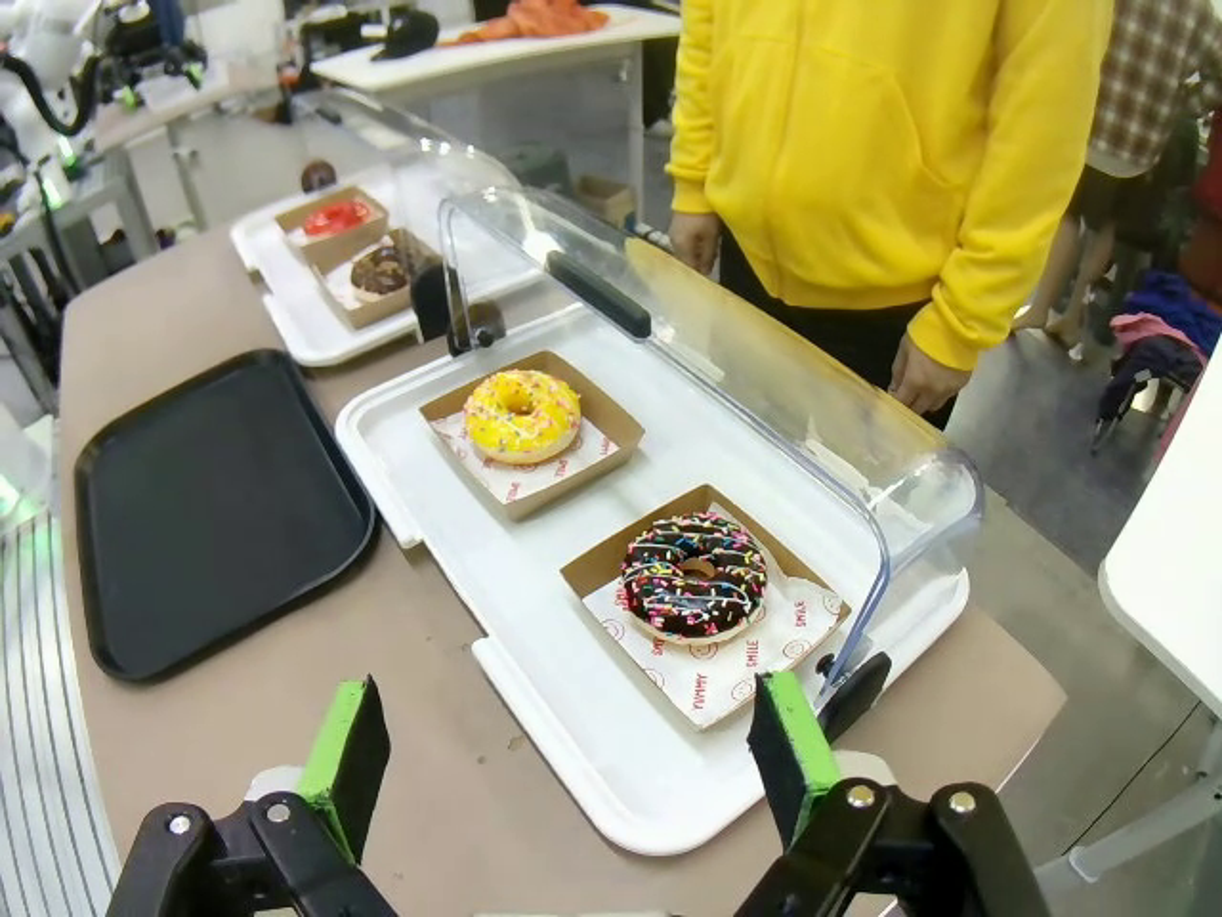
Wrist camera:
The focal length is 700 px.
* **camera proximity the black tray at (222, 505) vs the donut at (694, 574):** the donut
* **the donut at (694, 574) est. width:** 9 cm
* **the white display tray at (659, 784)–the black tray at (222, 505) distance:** 44 cm
